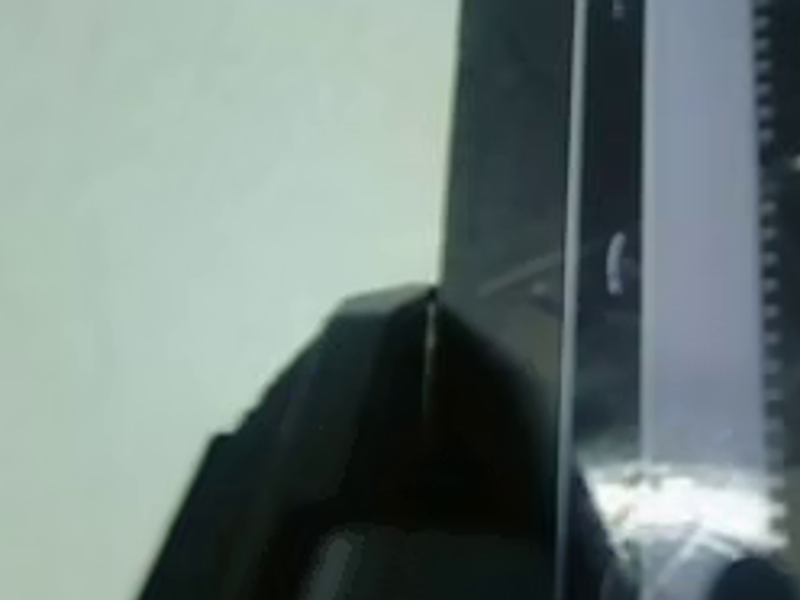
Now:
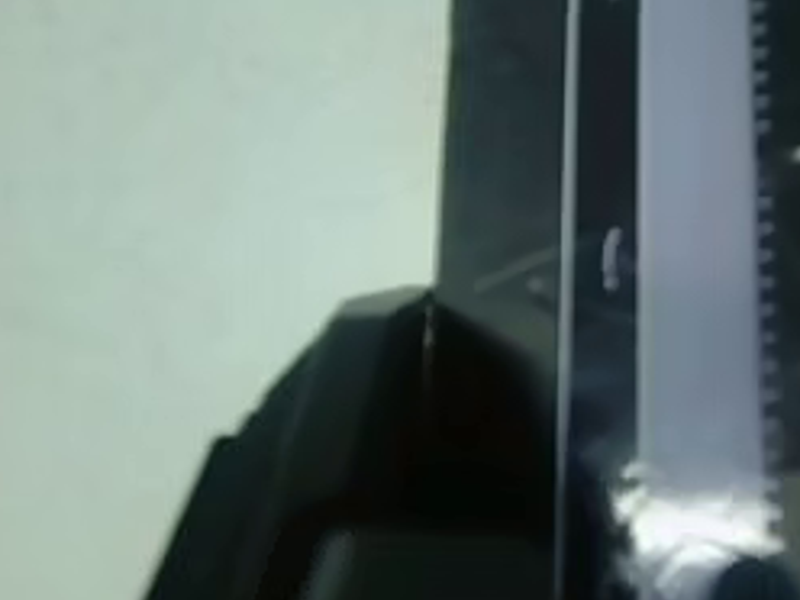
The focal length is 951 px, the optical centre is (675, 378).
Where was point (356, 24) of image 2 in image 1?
[351, 33]
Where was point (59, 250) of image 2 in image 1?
[27, 237]
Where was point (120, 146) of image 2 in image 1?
[102, 139]
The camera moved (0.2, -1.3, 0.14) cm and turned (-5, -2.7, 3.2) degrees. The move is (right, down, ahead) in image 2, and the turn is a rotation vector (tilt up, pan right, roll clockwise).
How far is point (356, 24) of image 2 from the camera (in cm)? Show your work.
Same point in image 1: (351, 33)
Lens distortion: small
With the camera's turn undone = (351, 33) rotated by (5, 2.7, -3.2) degrees = (368, -40)
Parallax in y = -40 − 24 = -64 px
Pixels from centre = -40 − 378 = -418 px
Depth = (focal length × move down − pixels from centre × move ahead) ÷ parallax = (951 × (-1.3) − (-418) × 0.14) ÷ (-64) = (-1236.3 − (-58.52)) ÷ (-64) = -1177.78 ÷ (-64) = 18.4 cm
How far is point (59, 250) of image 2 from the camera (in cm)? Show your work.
Same point in image 1: (27, 237)
Lens distortion: small
With the camera's turn undone = (27, 237) rotated by (5, 2.7, -3.2) degrees = (73, 191)
Parallax in y = 191 − 250 = -59 px
Pixels from centre = 191 − 378 = -187 px
Depth = (focal length × move down − pixels from centre × move ahead) ÷ parallax = (951 × (-1.3) − (-187) × 0.14) ÷ (-59) = (-1236.3 − (-26.18)) ÷ (-59) = -1210.12 ÷ (-59) = 20.5 cm
